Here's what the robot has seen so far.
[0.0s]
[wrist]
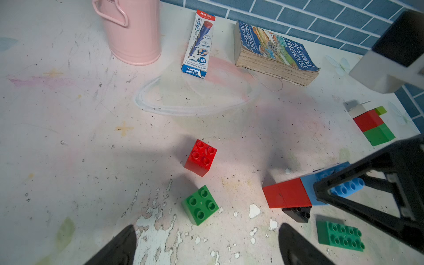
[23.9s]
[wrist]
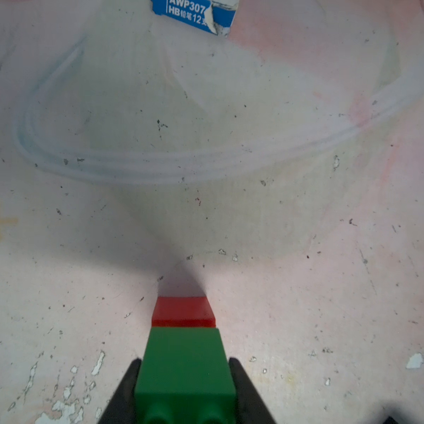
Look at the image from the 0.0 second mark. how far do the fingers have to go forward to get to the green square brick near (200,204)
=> 64 millimetres
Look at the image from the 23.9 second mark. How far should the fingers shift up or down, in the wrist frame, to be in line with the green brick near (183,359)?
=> Up: 13 millimetres
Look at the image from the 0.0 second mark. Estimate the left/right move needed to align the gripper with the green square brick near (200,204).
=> Left: 8 millimetres
